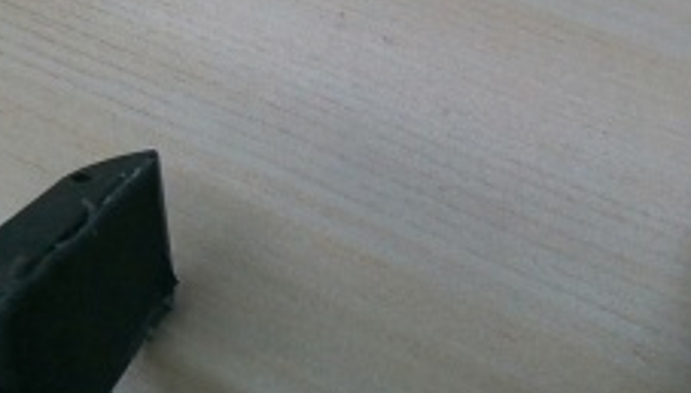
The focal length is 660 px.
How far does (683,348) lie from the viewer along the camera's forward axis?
0.092 metres

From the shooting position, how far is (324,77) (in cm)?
11.4

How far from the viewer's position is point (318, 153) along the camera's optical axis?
0.358 ft

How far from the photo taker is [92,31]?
0.402ft

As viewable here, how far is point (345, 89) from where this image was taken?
4.45 inches

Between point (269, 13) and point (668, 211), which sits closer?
point (668, 211)

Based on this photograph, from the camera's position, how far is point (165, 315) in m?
0.100

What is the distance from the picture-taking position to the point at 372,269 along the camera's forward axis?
0.101 meters

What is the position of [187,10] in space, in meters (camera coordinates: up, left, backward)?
(0.034, 0.029, -0.122)

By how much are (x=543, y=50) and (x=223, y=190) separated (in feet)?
0.195

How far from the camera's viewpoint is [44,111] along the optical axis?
11.7 cm

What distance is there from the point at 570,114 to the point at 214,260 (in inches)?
2.44

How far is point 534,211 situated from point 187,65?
0.065 metres

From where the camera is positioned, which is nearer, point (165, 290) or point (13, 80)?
point (165, 290)

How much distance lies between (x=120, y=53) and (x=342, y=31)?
0.040 metres

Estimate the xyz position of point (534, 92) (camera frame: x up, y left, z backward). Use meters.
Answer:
(0.018, -0.032, -0.110)

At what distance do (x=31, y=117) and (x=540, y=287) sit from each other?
0.089 metres

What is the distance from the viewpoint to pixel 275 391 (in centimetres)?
9.6

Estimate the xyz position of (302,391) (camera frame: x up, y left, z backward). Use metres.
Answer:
(-0.027, 0.006, -0.096)

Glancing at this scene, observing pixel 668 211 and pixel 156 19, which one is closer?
pixel 668 211

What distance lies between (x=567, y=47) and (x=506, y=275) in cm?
4.3
